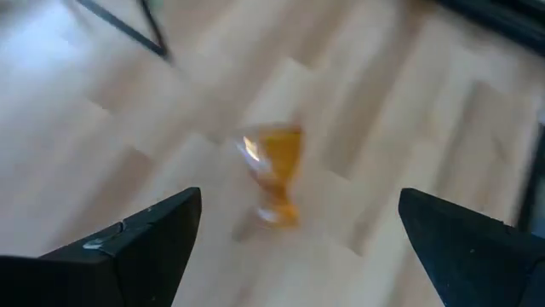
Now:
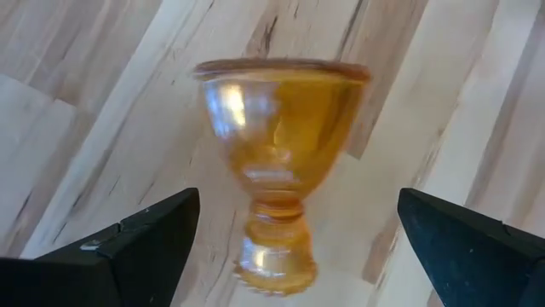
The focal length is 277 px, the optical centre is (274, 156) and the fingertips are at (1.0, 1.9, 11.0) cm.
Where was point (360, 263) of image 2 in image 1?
[346, 237]
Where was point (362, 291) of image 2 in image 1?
[348, 254]
